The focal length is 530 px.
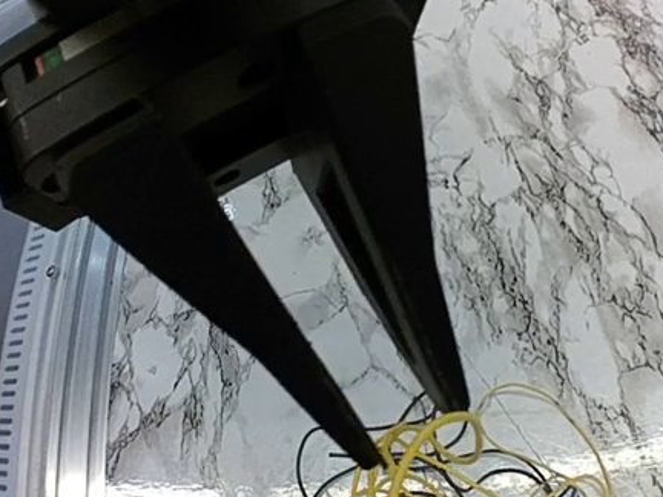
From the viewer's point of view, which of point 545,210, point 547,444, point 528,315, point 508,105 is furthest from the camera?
point 508,105

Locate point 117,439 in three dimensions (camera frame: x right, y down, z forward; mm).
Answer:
(-139, 121, 307)

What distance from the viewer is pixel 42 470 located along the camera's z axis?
0.31 m

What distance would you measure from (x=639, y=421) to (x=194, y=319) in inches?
10.54

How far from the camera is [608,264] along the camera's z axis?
0.27 metres

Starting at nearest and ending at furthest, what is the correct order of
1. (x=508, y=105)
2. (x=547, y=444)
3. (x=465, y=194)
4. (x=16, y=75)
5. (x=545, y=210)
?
(x=16, y=75) < (x=547, y=444) < (x=545, y=210) < (x=465, y=194) < (x=508, y=105)

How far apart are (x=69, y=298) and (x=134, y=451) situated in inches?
5.45

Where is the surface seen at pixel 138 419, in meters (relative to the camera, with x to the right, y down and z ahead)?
(-0.123, 0.107, 0.309)

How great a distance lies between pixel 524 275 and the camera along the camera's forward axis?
0.28 m

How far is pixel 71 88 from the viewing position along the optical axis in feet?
0.25

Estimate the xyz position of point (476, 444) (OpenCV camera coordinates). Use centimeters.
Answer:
(7.0, 9.7, 24.2)

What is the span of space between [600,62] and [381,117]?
33.3 centimetres

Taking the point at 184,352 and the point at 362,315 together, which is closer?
the point at 362,315

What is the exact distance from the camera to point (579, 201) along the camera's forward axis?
293 mm

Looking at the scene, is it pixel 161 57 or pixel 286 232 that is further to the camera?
pixel 286 232

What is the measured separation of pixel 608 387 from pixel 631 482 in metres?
0.05

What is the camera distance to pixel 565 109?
326mm

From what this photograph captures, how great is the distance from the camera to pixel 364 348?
0.29 metres

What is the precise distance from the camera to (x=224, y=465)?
28.0 centimetres

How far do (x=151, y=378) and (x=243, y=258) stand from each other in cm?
26.8

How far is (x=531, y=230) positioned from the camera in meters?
0.29

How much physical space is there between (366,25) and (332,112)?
0.052ft

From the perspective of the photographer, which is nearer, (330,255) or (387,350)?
(387,350)
